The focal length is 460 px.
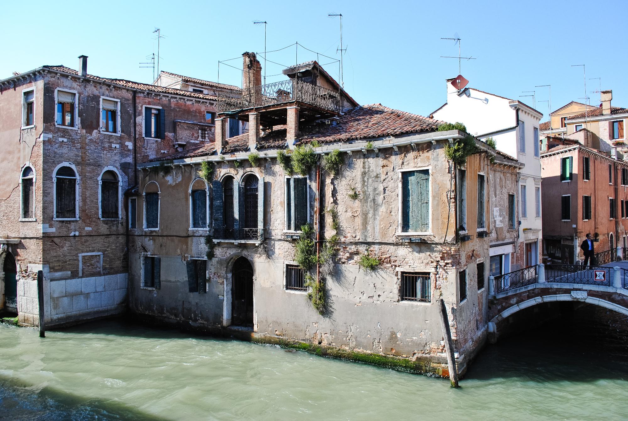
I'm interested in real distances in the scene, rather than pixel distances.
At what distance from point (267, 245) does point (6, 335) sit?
358 inches

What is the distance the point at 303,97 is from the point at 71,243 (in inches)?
380

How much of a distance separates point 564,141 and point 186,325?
21.1 metres

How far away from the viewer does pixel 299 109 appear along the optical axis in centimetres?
1500

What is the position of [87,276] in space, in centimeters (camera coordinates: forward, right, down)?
(1653, -823, 239)

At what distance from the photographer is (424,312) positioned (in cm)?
1148

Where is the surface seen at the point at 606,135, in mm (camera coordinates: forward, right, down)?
(29984, 19277, -4920)

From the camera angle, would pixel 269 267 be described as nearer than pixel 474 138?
No

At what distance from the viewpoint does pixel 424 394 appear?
10.4 m

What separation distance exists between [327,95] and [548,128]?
79.4 ft

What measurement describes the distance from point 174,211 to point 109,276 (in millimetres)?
3768

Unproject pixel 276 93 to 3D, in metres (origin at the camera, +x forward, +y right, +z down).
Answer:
(15.22, -1.24, -3.91)

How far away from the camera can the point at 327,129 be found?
1480cm

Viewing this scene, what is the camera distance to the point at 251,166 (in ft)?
47.6

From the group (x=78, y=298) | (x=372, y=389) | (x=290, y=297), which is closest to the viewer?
(x=372, y=389)

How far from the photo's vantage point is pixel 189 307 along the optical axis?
15.7 metres

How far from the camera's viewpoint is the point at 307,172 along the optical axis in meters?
13.4

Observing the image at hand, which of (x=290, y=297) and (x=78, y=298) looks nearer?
(x=290, y=297)

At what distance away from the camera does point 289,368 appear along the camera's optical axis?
1209cm

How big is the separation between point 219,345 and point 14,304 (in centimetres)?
869

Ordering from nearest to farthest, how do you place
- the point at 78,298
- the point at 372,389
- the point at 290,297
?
the point at 372,389
the point at 290,297
the point at 78,298

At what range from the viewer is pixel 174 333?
15.5m

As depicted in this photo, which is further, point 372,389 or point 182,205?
point 182,205
